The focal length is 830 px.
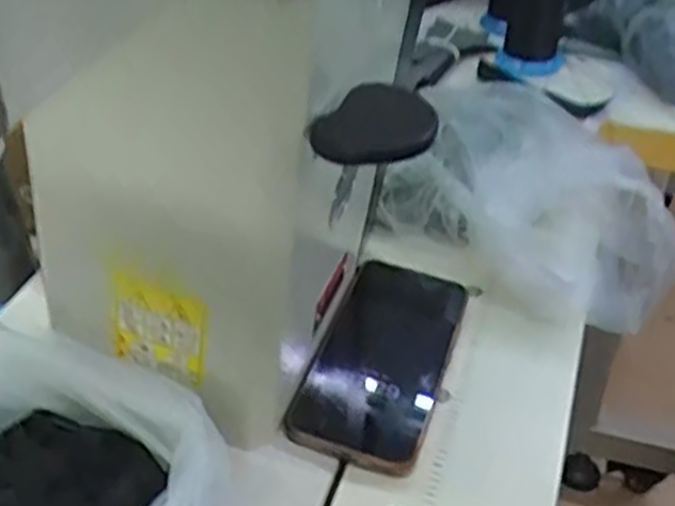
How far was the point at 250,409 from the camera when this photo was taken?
43.9cm

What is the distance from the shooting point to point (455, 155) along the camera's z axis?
0.605 metres

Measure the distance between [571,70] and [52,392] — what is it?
533mm

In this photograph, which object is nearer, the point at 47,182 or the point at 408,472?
the point at 47,182

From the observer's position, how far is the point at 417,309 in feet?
1.995

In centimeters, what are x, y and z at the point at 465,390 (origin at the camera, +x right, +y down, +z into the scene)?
(7.8, 8.3, 50.5)

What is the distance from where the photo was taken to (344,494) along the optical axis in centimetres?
44.8

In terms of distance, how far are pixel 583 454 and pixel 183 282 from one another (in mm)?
1074

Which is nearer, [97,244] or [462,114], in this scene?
[97,244]

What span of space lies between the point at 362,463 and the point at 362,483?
1.0cm

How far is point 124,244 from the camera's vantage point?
15.17 inches

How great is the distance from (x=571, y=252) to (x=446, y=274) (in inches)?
3.43

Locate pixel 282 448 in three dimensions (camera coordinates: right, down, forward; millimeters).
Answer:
(-30, 108, 461)

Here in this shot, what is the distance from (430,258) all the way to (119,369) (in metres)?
0.246

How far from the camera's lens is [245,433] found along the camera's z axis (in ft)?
1.464

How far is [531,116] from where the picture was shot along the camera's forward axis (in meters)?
0.630

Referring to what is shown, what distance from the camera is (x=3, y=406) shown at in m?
0.398

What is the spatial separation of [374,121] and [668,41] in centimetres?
42.8

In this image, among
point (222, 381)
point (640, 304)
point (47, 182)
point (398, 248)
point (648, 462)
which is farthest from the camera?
point (648, 462)

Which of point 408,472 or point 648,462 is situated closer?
point 408,472

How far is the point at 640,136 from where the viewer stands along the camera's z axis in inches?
28.53

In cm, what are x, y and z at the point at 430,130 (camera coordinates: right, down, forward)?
(3.7, -4.9, 33.1)

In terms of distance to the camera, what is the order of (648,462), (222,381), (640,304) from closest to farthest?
(222,381), (640,304), (648,462)
